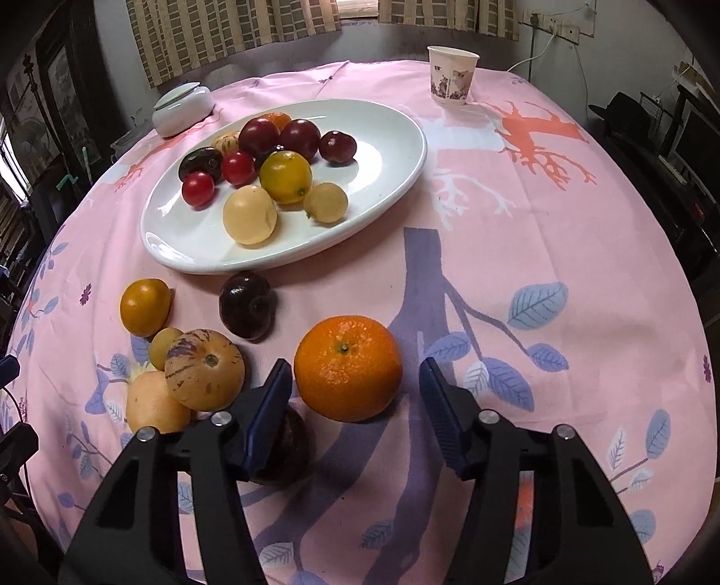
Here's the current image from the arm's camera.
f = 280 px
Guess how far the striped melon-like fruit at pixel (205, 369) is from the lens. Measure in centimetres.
10.8 cm

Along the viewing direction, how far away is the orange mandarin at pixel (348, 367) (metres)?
0.099 m

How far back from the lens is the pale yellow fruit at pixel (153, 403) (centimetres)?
10.1 cm

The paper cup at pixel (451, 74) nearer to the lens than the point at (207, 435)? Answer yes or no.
no

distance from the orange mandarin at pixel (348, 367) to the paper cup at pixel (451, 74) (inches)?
14.9 in

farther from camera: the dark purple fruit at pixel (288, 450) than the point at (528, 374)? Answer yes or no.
no

